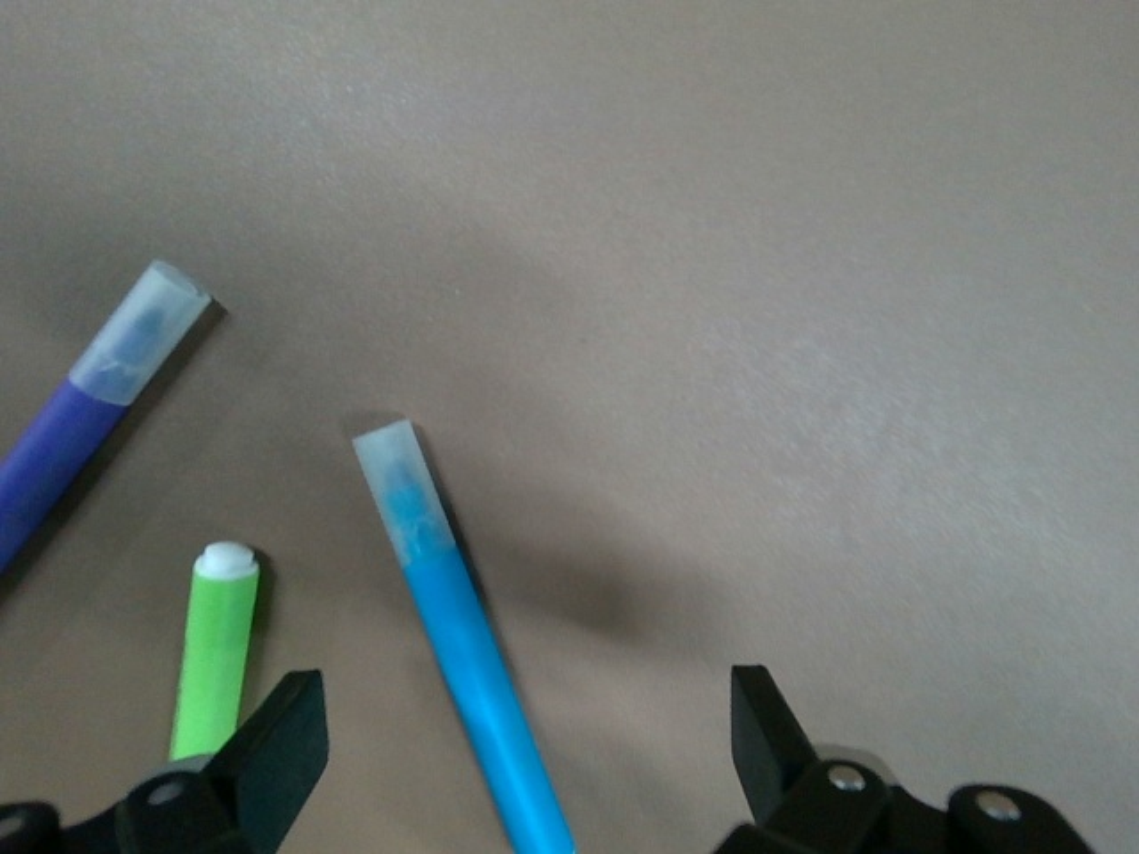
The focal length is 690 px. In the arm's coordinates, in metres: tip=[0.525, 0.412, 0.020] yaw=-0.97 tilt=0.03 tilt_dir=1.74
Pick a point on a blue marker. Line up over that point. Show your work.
Blue marker: at (460, 634)
Going straight down, the gripper lands at: (534, 645)
Error right in the image ~ -0.018 m
Error up in the image ~ 0.007 m
Image right, in the arm's axes = (cos(yaw), sin(yaw)) = (cos(-0.97), sin(-0.97)) = (0.565, -0.825)
Image up, in the arm's axes = (-sin(yaw), cos(yaw)) = (0.825, 0.565)
Move = error right * image right + error up * image up = -0.018 * (0.565, -0.825) + 0.007 * (0.825, 0.565) = (-0.004, 0.019) m
New position = tip + move = (0.525, 0.412) + (-0.004, 0.019) = (0.521, 0.431) m
Distance to move = sqrt((-0.004)**2 + 0.019**2) = 0.019 m
Lined up already (within 0.02 m)? 0.019 < 0.02, so yes
